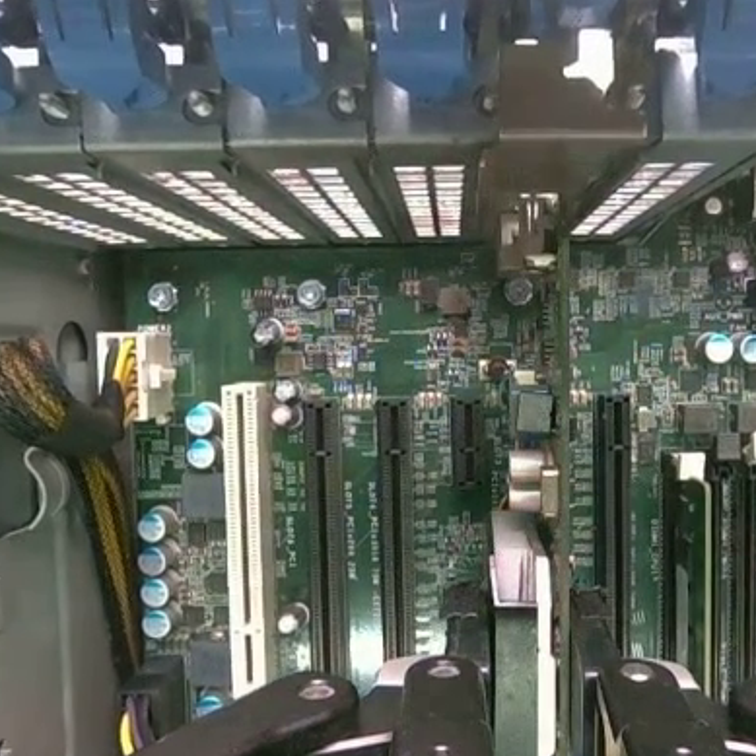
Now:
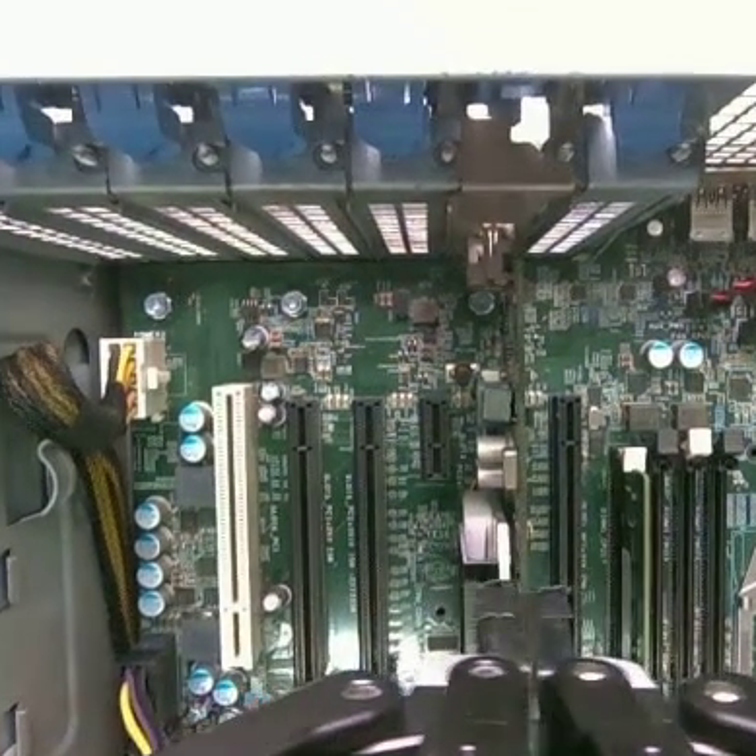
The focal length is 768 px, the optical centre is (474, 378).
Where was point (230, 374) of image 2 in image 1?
[241, 371]
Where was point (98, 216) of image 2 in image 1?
[80, 187]
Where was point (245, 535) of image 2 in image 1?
[258, 549]
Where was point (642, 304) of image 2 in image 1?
[697, 292]
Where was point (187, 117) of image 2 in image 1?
[176, 58]
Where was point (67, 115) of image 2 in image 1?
[31, 58]
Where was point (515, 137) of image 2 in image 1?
[574, 74]
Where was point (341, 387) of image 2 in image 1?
[363, 386]
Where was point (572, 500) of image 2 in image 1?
[620, 510]
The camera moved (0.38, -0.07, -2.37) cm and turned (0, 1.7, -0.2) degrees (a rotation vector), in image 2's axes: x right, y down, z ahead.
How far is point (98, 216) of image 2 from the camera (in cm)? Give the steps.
Same point in image 1: (80, 187)
Lens distortion: small
With the camera's turn undone = (80, 187) rotated by (0, -1.7, 0.2) degrees = (51, 183)
Disparity in x = 51 − 98 = -47 px
Pixels from centre = 51 − 474 = -423 px
Depth = (focal length × move right − pixels from centre × move ahead) / disparity = (768 × 0.38 − (-423) × (-2.37)) / (-47) = (291.84 − 1002.51) / (-47) = -710.67 / (-47) = 15.1 cm
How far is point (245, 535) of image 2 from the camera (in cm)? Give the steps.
Same point in image 1: (258, 549)
Lens distortion: small
With the camera's turn undone = (258, 549) rotated by (0, -1.7, 0.2) degrees = (233, 550)
Disparity in y = 550 − 535 = 15 px
Pixels from centre = 550 − 378 = 172 px
Depth = (focal length × move down − pixels from centre × move ahead) / disparity = (768 × (-0.07) − 172 × (-2.37)) / 15 = (-53.76 − (-407.64)) / 15 = 353.88 / 15 = 23.6 cm
